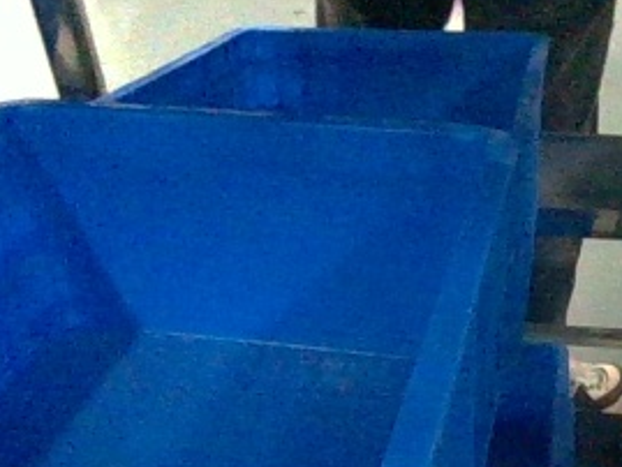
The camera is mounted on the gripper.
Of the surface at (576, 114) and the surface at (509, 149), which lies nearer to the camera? The surface at (509, 149) sits closer.
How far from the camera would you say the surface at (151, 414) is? That's 586 millimetres.
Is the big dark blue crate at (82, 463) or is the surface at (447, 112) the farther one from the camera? I think the surface at (447, 112).
